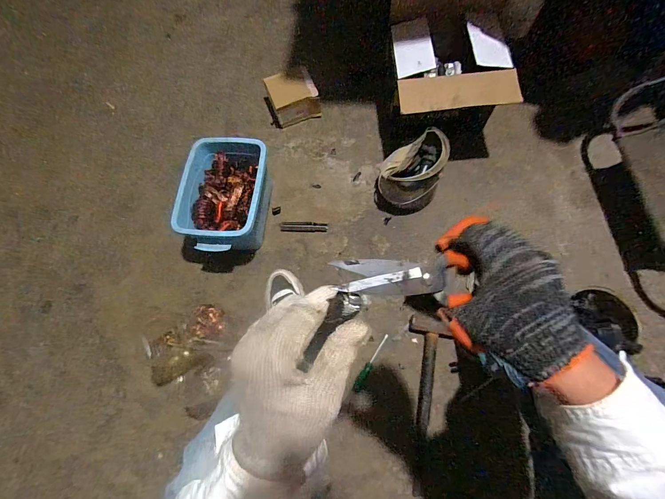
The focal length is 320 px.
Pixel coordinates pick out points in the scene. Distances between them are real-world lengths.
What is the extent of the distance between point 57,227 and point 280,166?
0.677 m

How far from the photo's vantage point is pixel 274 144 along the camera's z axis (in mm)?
958

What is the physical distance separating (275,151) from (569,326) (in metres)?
0.865

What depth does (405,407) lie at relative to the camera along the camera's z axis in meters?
0.724

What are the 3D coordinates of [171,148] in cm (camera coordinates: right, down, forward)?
(-49.9, -31.3, 99.0)

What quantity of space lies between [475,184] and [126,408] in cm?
104.0

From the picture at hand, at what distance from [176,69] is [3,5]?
0.907 metres

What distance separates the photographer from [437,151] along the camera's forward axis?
2.571ft

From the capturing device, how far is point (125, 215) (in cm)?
92.8

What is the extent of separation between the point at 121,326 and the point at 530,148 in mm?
1161

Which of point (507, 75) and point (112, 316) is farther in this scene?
point (112, 316)

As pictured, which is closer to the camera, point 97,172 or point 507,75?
point 507,75

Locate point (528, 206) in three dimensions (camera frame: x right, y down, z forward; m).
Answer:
(0.517, -0.113, 0.843)

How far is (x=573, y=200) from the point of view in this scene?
0.821 m

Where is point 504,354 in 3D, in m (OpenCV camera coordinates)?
(0.131, 0.080, 0.243)

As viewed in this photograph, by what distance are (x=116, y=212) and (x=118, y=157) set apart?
200 millimetres

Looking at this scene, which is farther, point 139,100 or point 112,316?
point 139,100

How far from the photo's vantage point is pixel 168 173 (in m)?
0.969

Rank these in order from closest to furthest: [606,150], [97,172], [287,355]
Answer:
[287,355] → [606,150] → [97,172]

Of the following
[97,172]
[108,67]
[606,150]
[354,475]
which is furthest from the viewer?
[108,67]

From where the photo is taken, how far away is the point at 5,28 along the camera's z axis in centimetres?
125.6

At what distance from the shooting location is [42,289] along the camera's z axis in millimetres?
893

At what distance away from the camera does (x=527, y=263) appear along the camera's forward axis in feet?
0.775
